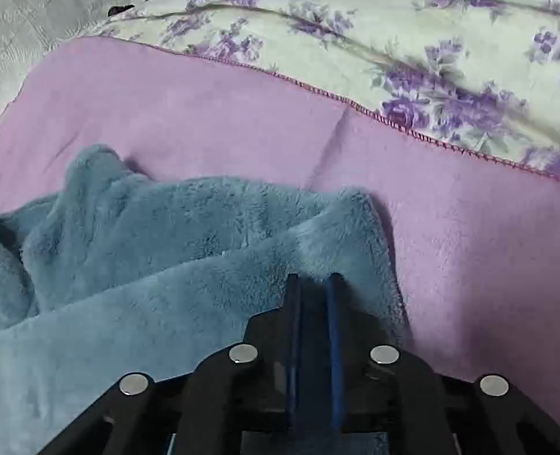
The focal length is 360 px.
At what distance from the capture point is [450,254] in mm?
101

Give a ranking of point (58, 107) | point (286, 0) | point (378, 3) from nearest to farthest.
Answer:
point (378, 3) → point (286, 0) → point (58, 107)

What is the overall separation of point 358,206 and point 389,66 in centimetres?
7.0

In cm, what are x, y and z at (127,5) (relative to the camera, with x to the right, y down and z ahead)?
(-23.5, -31.5, 41.1)

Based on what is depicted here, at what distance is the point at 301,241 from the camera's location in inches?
4.77

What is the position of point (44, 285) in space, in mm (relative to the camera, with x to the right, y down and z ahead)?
(-144, 38, 180)

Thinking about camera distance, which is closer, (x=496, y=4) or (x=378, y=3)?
(x=496, y=4)

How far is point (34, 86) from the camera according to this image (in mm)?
399

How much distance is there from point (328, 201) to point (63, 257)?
15.2 cm

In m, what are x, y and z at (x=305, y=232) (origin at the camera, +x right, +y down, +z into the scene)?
(0.009, 0.002, 0.122)

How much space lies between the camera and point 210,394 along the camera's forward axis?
6.6 cm

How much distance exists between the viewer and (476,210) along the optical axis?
102mm

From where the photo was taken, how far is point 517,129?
0.103 metres

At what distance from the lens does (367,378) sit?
2.89 inches

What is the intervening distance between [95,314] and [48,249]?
0.073m

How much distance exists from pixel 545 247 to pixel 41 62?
2.186 feet

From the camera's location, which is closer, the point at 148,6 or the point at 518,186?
the point at 518,186

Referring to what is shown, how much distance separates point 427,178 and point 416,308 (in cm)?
4.6

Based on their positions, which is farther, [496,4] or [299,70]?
[299,70]

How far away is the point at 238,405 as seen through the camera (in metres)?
0.068

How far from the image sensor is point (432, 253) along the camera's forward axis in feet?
0.341

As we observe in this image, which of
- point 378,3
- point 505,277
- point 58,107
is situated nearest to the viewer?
point 505,277

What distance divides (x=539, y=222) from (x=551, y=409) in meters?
0.060
